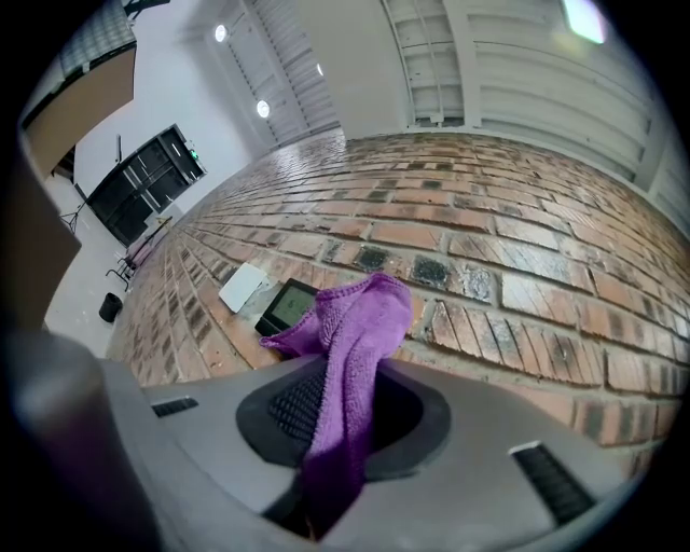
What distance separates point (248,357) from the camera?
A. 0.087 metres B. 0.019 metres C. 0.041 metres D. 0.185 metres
D. 0.185 metres
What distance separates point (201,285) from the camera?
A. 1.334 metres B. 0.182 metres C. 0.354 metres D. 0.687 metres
C. 0.354 metres
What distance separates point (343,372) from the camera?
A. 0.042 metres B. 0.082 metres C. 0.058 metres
B. 0.082 metres
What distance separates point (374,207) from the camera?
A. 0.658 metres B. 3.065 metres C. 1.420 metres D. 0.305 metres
D. 0.305 metres
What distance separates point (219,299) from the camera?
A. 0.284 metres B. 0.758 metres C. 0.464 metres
A. 0.284 metres
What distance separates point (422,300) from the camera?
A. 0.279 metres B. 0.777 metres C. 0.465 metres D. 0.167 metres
D. 0.167 metres
